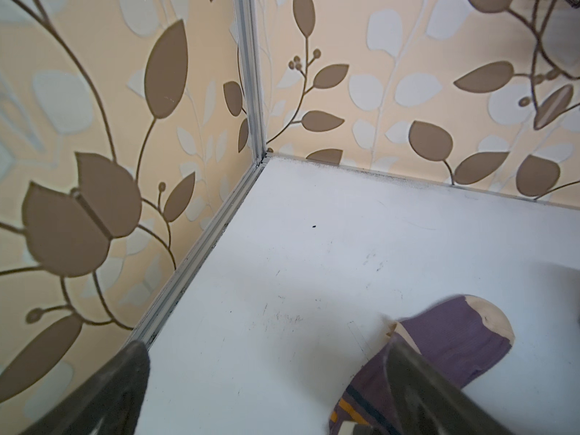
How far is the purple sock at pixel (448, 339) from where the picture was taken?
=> 14.9 inches
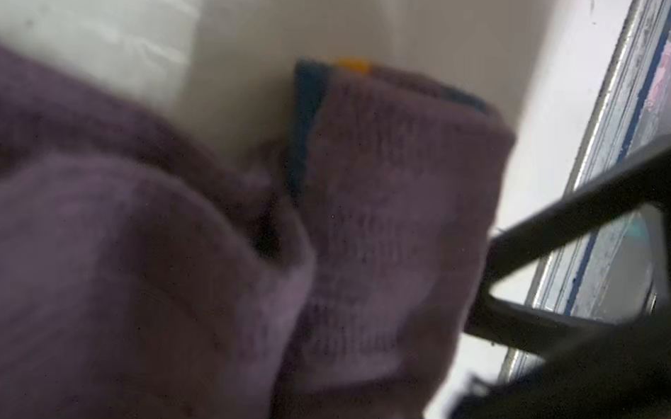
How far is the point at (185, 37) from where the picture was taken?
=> 2.5 inches
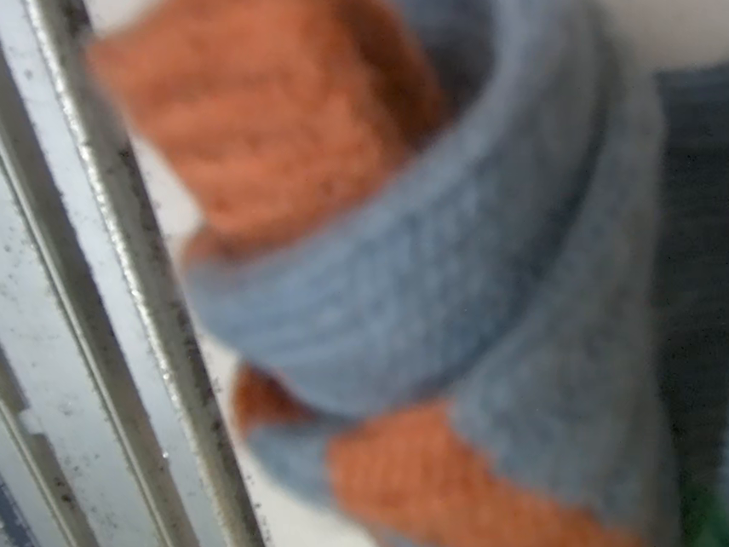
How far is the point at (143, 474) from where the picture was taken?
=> 5.4 inches
